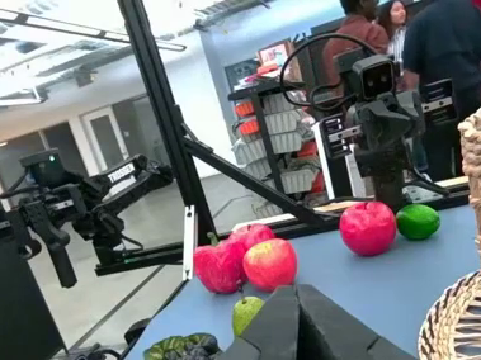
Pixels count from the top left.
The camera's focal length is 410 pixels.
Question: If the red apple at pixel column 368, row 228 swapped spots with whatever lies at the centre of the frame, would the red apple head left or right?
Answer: left

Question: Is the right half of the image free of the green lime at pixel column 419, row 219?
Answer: no

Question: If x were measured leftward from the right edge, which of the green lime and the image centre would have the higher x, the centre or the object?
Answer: the centre

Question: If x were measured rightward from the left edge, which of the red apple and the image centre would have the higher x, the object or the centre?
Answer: the object

